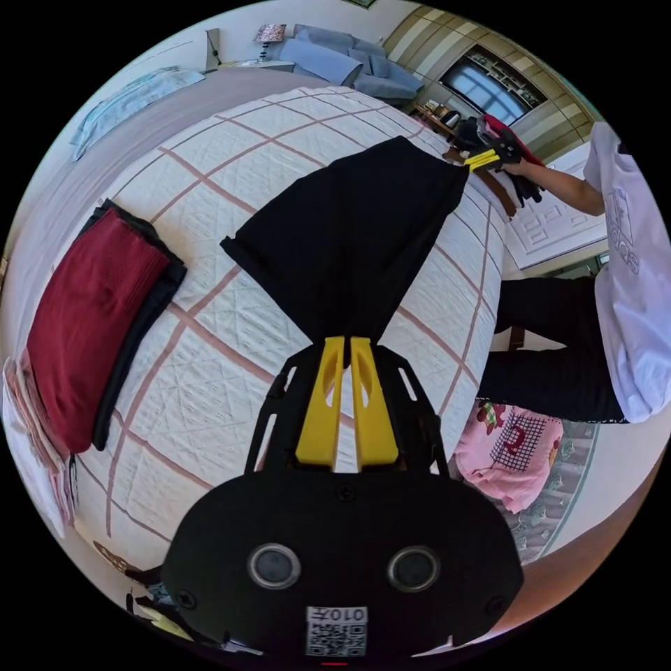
What's the distance to the spot at (236,269) from the camera position? [inches] Round it. Digits only. 9
What distance separates the spot at (262,232) from the camera? [inches] Round it. Digits only. 9
What distance separates the spot at (230,245) from the camera? [inches] Round it. Digits only. 9
Does the camera see the spot at (474,465) from a shorter distance than the spot at (284,340)? Return a boolean. False
